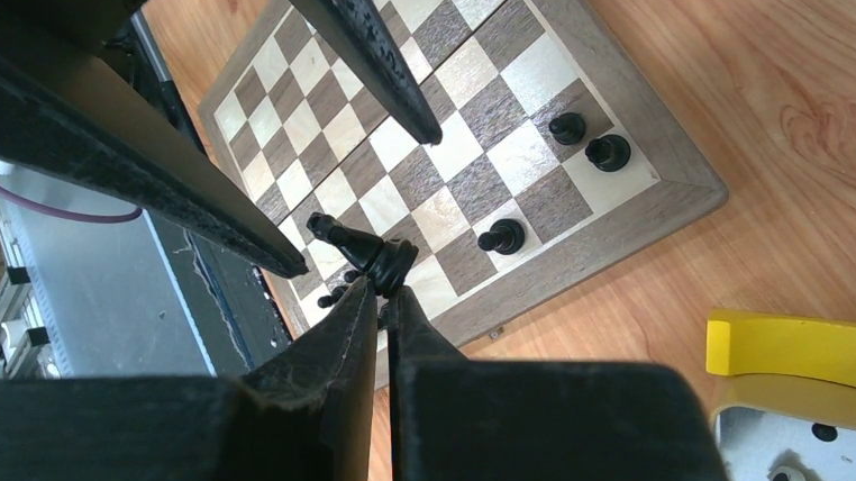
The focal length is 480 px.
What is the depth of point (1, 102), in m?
0.074
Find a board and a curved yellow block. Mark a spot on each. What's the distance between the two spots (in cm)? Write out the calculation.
Board: pixel (535, 64), depth ≈ 24.7 cm
Curved yellow block: pixel (819, 348), depth ≈ 20.3 cm
Gap across the image ≈ 17.4 cm
Depth gap = 24.7 - 20.3 = 4.4 cm
Total distance = √(gap across the image² + depth gap²) = √(17.4² + 4.4²) = 17.9 cm
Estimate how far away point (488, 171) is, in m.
0.268
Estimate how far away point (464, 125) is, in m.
0.274
